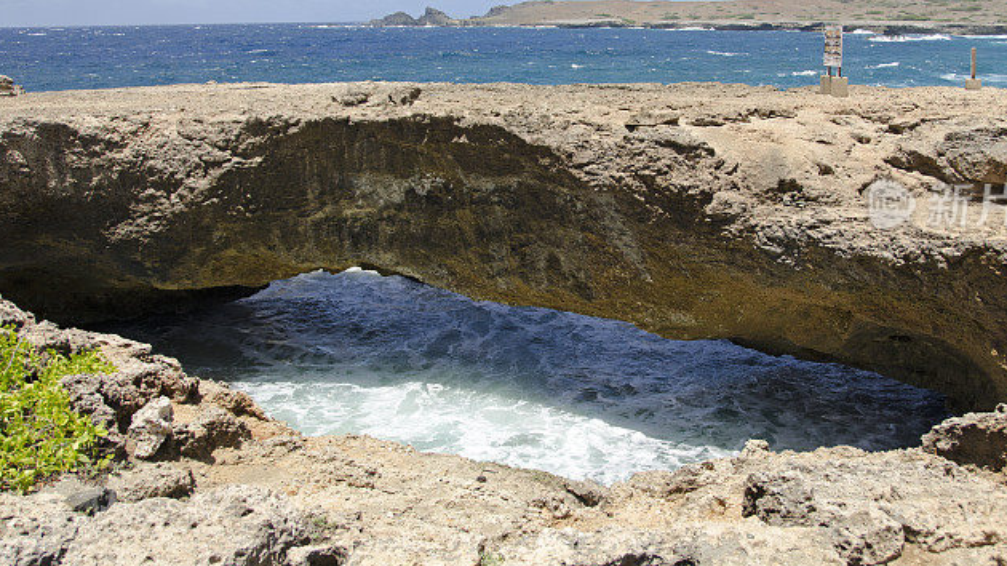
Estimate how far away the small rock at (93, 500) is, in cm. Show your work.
Edge pixels: (70, 507), (113, 491)
Real size ~ 26.8 cm
Apparent size = sqrt((113 - 70)**2 + (507 - 491)**2) = 46 px
Focal length ~ 770 px
Depth = focal length * real size / apparent size = 770 * 26.8 / 46 = 448.6 cm
